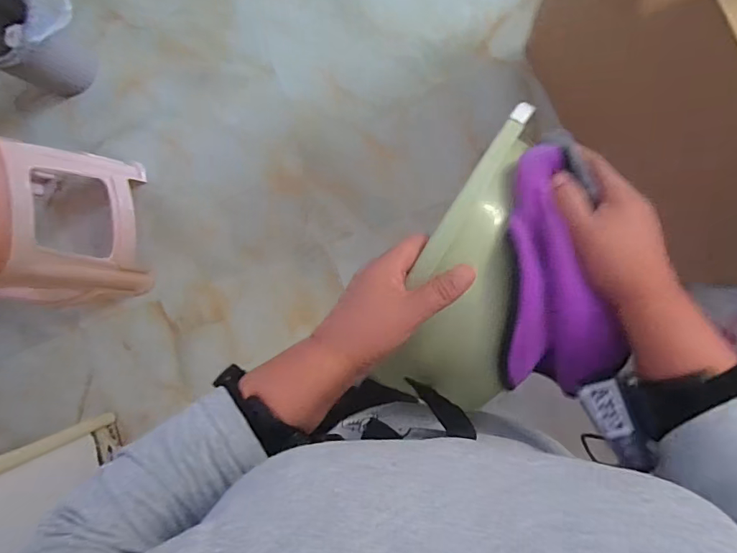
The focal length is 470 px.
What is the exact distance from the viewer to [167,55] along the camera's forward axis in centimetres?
137.5

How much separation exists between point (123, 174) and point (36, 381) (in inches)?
34.12

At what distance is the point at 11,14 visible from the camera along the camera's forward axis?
130.4 centimetres

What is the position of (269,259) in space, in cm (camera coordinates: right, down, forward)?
(-28.5, -4.8, 135.9)

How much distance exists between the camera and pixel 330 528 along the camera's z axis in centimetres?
19.3

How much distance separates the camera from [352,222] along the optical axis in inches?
51.80

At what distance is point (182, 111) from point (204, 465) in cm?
132.0

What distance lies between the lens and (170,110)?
1.385 m

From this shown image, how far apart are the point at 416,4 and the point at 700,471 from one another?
51.72 inches

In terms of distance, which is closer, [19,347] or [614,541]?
[614,541]

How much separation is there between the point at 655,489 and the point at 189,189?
4.460ft

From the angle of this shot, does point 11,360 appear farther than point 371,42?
Yes

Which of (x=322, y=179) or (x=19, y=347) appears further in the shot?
(x=19, y=347)

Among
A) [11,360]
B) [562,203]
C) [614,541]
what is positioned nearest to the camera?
[614,541]

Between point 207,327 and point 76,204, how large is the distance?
2.356 feet

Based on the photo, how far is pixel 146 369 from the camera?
4.791 ft

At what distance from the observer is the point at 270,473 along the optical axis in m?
0.226

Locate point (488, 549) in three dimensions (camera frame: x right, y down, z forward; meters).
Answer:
(0.049, 0.111, 0.193)

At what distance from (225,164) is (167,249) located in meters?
0.296

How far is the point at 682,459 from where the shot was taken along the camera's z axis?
30.7cm

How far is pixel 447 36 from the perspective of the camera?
126.3cm

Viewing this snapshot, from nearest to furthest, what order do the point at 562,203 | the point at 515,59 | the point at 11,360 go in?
the point at 562,203, the point at 515,59, the point at 11,360

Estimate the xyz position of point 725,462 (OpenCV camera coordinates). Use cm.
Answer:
(21.7, 11.3, 28.7)
